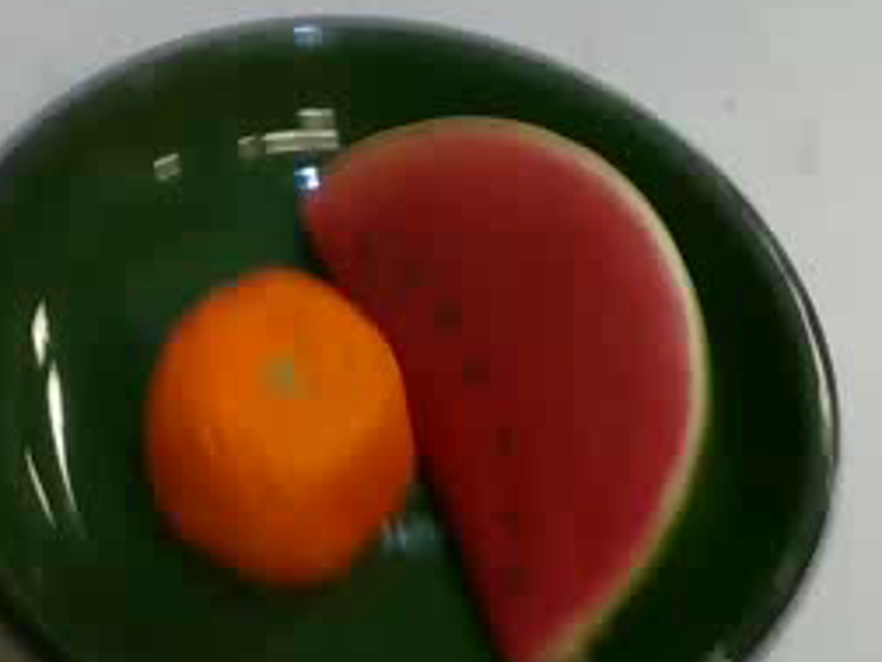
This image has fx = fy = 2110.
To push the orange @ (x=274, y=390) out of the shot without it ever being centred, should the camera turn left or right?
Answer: right
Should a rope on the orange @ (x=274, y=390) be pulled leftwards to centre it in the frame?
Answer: no
